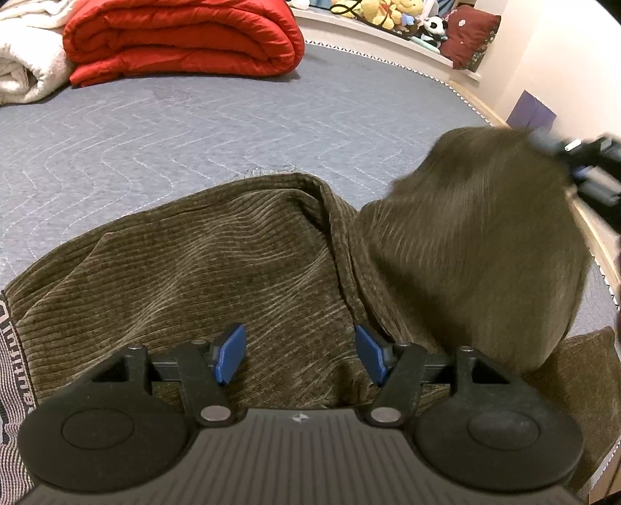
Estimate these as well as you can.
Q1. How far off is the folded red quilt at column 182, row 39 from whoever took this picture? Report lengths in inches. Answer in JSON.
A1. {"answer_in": 17.4}

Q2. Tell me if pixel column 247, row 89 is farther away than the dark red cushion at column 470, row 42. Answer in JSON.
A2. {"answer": false}

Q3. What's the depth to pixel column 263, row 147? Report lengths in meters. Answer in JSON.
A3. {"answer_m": 0.401}

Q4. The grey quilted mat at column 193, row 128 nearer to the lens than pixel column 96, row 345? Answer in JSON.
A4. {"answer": false}

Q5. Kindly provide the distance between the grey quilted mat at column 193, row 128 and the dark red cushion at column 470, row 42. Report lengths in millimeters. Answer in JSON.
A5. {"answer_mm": 1336}

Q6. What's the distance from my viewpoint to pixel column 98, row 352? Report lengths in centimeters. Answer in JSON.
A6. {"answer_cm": 15.8}

